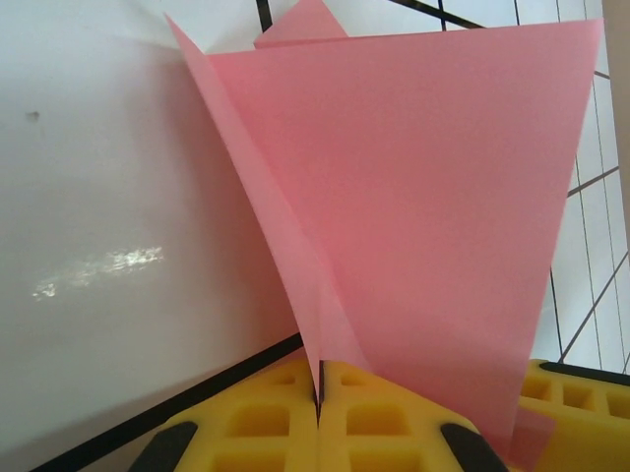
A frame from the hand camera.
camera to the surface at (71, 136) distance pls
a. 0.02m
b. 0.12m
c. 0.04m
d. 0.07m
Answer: d
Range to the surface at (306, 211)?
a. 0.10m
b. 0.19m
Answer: a
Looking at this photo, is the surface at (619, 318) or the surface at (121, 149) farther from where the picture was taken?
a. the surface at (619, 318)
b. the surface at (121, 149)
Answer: a
